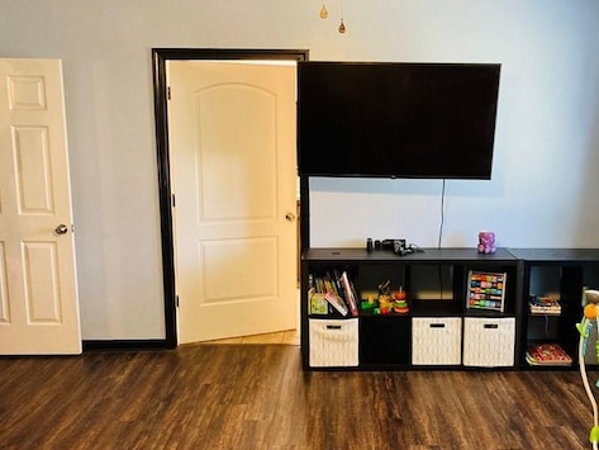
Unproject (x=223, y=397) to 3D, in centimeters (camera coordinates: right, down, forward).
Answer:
(-44, 100, 361)

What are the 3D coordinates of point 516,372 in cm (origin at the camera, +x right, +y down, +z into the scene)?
(139, 94, 388)

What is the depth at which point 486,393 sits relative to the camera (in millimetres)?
3572

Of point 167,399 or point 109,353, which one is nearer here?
point 167,399

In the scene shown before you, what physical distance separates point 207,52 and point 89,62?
0.75 m

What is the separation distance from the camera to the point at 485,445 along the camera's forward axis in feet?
9.72

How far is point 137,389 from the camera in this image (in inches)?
147

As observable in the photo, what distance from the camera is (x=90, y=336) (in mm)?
4384

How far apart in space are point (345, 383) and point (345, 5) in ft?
7.77

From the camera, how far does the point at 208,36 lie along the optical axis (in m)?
4.07

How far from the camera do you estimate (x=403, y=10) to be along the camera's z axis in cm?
398

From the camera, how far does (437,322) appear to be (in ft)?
12.7

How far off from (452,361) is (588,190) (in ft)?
4.82

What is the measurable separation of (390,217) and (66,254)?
2.15 meters

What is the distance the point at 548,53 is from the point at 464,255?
4.64 ft

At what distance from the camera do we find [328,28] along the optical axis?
13.2ft

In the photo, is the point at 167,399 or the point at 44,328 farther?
the point at 44,328

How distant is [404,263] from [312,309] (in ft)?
2.15

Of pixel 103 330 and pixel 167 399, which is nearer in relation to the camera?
pixel 167 399

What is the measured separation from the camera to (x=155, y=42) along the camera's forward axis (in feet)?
13.4

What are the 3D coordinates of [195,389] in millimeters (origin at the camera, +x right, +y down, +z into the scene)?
(-617, 983, 3724)
